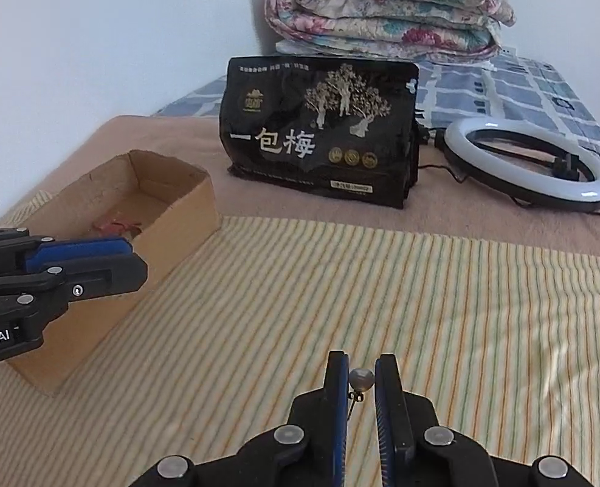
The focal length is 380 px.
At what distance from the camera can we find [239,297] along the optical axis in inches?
12.29

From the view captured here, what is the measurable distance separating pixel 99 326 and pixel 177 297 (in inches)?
3.01

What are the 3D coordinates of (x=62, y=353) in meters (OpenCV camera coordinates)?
(-0.196, 0.083, 0.249)

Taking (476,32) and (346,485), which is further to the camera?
(476,32)

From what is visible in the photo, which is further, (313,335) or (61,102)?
(61,102)

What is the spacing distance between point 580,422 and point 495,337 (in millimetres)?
95

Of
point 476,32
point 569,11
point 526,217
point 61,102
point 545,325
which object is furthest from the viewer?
point 569,11

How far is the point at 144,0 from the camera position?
0.667 metres

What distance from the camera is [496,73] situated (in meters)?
0.929

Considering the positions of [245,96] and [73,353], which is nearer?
[73,353]

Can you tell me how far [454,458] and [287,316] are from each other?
0.231 metres

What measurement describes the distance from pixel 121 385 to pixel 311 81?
13.54 inches

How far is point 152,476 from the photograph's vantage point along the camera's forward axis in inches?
2.50

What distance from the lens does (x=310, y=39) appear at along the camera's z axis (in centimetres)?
105.6

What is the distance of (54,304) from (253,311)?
7.32 inches

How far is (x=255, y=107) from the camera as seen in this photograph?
1.381ft

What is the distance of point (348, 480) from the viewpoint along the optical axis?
0.189 m

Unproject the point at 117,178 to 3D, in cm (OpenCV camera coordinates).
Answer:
(-23.4, -8.4, 43.0)

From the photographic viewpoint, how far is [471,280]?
0.970 ft

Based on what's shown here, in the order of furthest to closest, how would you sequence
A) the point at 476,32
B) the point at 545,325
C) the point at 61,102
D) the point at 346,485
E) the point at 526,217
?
the point at 476,32, the point at 61,102, the point at 526,217, the point at 545,325, the point at 346,485

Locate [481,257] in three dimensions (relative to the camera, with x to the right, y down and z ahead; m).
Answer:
(0.165, 0.011, 0.315)

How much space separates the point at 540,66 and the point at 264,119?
1225 mm

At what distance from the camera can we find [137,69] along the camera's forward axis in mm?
728
